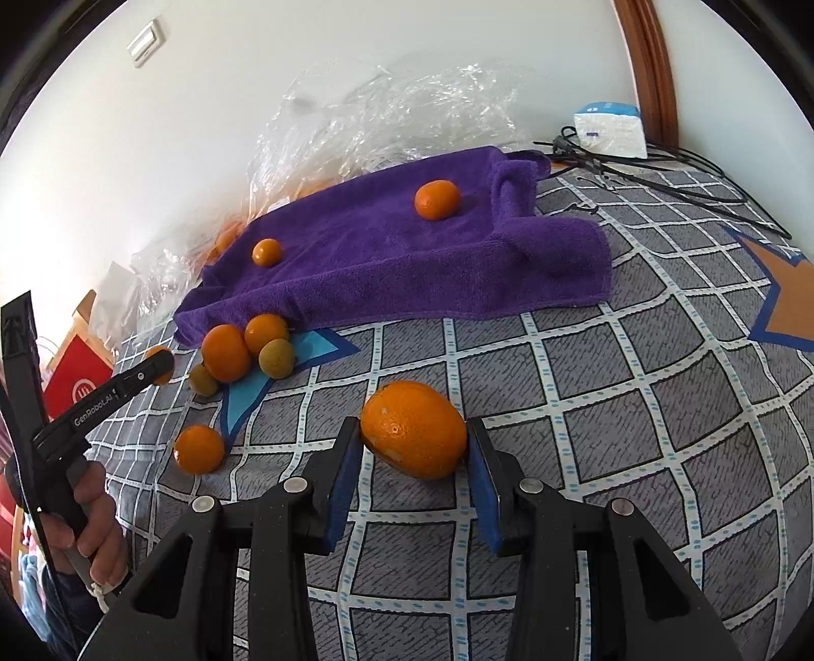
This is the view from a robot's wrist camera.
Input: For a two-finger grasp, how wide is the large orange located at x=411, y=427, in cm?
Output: I'd estimate 3.7 cm.
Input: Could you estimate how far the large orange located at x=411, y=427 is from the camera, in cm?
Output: I'd say 9.6 cm.
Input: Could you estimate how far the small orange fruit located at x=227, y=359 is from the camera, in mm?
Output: 188 mm.
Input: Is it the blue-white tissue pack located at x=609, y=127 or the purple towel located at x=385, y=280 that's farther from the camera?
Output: The blue-white tissue pack sits farther back.
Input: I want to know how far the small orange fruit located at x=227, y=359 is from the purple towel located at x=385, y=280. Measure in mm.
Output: My estimate is 122 mm.
